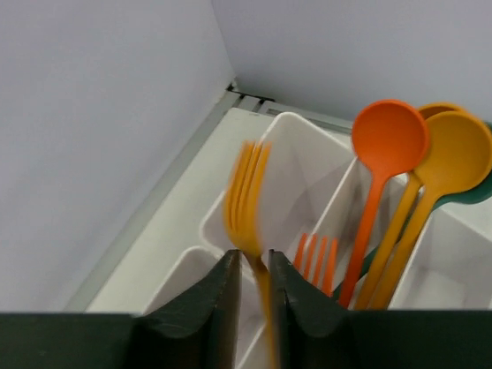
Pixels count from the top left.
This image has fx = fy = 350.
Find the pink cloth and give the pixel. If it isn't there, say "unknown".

unknown

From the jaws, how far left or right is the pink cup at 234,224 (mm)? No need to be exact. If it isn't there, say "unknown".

unknown

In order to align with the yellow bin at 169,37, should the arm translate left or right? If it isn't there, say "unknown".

unknown

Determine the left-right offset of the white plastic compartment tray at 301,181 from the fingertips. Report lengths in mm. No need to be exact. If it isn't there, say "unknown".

Approximately 35 millimeters to the right.

